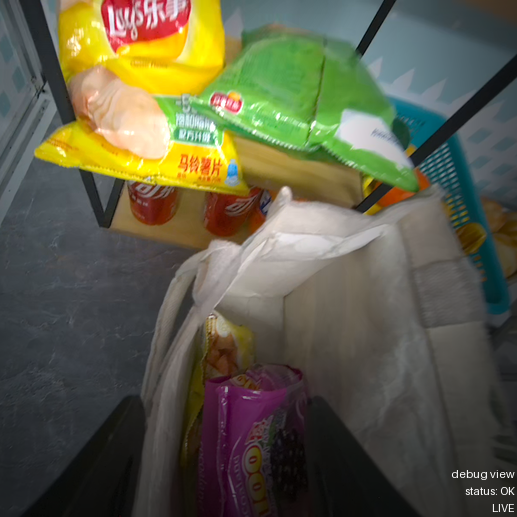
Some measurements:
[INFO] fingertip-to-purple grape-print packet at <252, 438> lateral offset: Right: 23mm.
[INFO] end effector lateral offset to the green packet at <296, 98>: Right: 55mm.
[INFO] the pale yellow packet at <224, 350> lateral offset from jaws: Right: 4mm.
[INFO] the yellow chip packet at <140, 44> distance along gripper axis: 219mm.
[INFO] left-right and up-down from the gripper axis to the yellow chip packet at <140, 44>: Left: 64mm; up: 122mm.
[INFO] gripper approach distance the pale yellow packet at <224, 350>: 154mm.
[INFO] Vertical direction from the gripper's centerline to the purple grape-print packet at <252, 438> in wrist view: Down.
